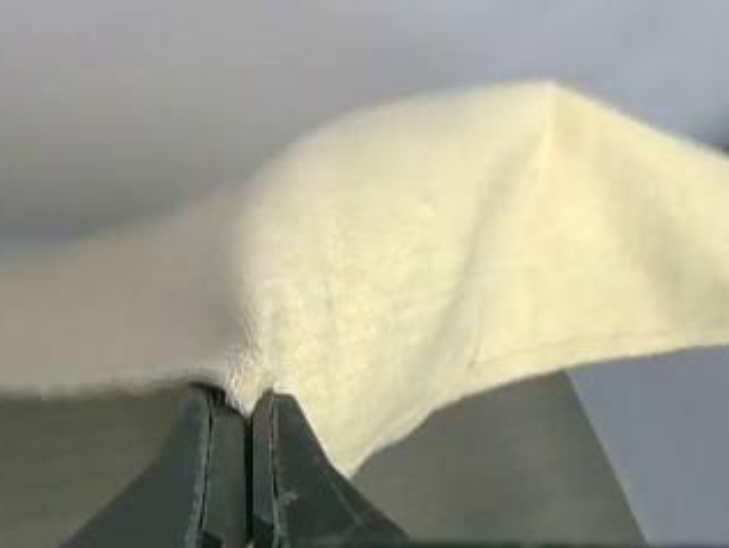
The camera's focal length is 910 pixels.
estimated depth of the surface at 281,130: 64.1 cm
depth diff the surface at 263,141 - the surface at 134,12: 15.4 cm
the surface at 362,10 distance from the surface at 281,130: 11.5 cm
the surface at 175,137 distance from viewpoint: 60.1 cm
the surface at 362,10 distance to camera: 56.2 cm
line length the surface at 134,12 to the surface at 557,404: 65.4 cm
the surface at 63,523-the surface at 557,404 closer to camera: The surface at 63,523
